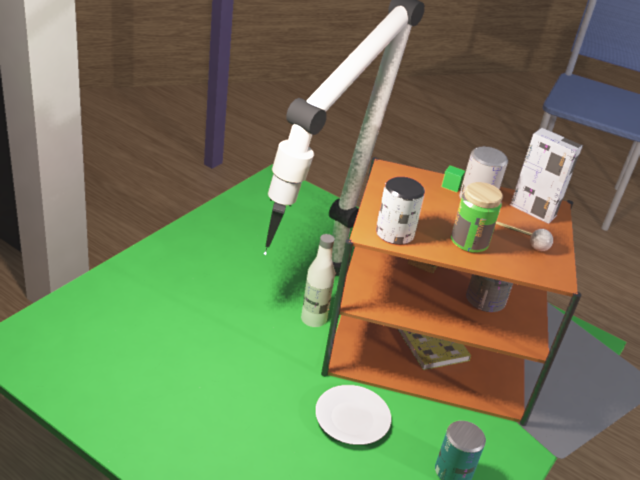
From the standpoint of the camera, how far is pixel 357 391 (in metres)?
1.675

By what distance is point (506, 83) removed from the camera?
14.885 ft

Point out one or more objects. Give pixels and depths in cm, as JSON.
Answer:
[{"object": "can", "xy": [400, 210], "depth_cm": 146.7}, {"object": "bottle", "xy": [319, 285], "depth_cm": 176.1}]

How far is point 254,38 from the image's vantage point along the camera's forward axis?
13.103ft

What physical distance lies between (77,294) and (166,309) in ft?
0.669

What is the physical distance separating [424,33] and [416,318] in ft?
9.819

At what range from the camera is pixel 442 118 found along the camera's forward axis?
13.415ft

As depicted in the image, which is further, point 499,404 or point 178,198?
point 178,198

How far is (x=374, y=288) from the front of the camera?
168.1 centimetres

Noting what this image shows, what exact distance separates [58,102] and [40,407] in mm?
982

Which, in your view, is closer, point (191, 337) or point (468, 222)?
point (468, 222)

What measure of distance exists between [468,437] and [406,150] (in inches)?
95.41

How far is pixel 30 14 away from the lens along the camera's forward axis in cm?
201.3

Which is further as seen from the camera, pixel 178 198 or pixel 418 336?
pixel 178 198

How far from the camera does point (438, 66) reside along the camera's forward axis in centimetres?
447.2

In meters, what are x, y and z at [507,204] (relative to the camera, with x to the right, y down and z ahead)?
(0.391, -0.074, 1.683)

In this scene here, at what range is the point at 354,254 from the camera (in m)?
1.765

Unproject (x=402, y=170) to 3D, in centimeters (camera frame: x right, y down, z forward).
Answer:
(17.8, -15.0, 173.8)
